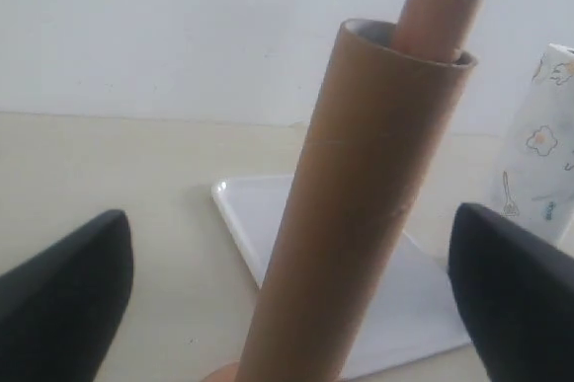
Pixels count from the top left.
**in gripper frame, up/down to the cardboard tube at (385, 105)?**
up 2.4 cm

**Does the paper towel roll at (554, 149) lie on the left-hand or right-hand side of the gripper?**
right

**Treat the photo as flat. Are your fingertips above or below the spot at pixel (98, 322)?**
above

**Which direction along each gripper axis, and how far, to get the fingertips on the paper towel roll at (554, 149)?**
right 22.0 cm, down 8.7 cm, forward 28.3 cm

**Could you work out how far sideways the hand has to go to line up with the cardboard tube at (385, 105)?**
right 2.9 cm

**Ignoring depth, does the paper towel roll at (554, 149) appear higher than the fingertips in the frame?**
yes

